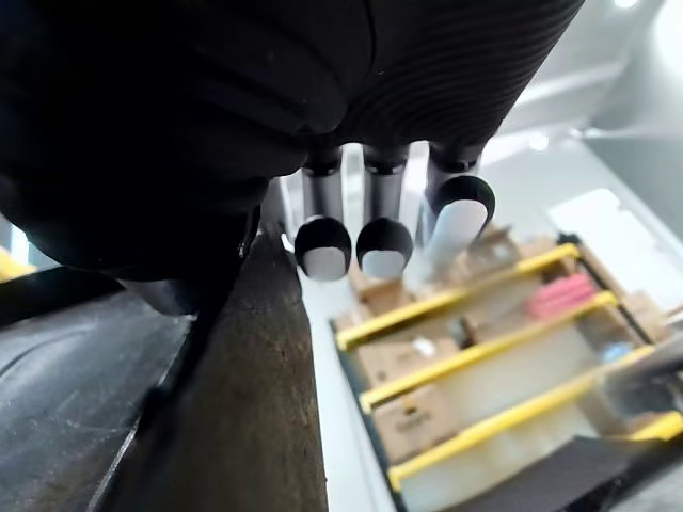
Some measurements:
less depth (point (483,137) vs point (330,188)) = point (483,137)
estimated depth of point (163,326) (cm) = 12.6
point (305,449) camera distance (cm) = 7.5
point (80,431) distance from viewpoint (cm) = 9.5
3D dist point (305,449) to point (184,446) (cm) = 3.8
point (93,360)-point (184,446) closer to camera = point (184,446)
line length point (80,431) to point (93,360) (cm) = 3.7
